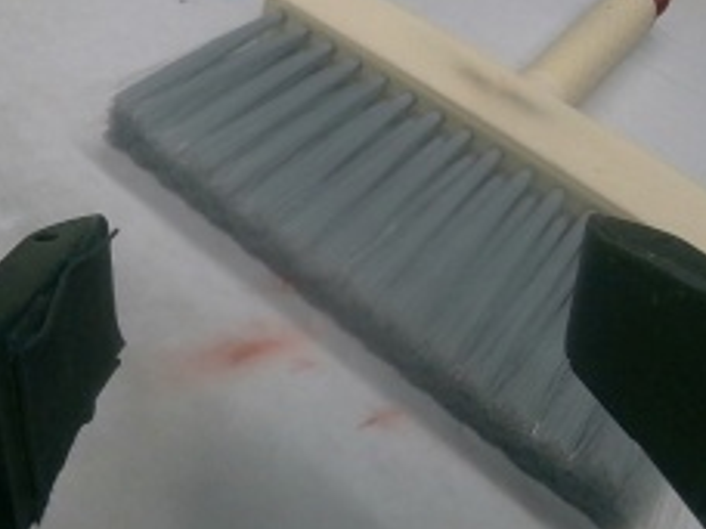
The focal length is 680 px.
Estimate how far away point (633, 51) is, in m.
0.28
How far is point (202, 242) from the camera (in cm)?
16.0
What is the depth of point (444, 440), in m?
0.14
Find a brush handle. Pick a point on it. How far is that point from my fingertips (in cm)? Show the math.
Where the fingertips would meet: pixel (343, 277), depth ≈ 11.2 cm
Brush handle: pixel (571, 66), depth ≈ 22.2 cm
Forward = object depth - fingertip depth = 22.2 - 11.2 = 11.0 cm
Right of the fingertips ≈ 8.4 cm
Down from the fingertips ≈ -6.3 cm
Total distance = sqrt(forward^2 + right^2 + down^2) = sqrt(11.0^2 + 8.4^2 + (-6.3)^2) = 15.2 cm
